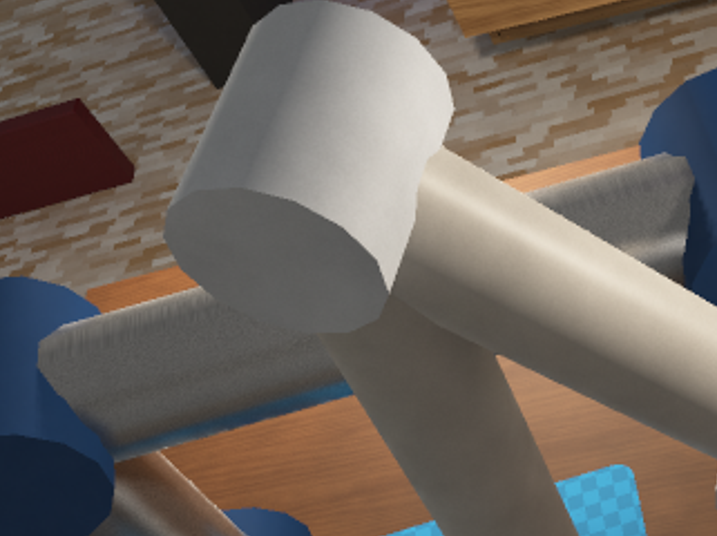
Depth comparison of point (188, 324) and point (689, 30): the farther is point (689, 30).
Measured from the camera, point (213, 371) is 0.62 metres away.
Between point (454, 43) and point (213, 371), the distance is 2.25 metres.
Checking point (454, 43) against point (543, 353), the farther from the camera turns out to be point (454, 43).
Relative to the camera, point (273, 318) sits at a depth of 0.37 metres.
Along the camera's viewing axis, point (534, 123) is 2.56 metres out.
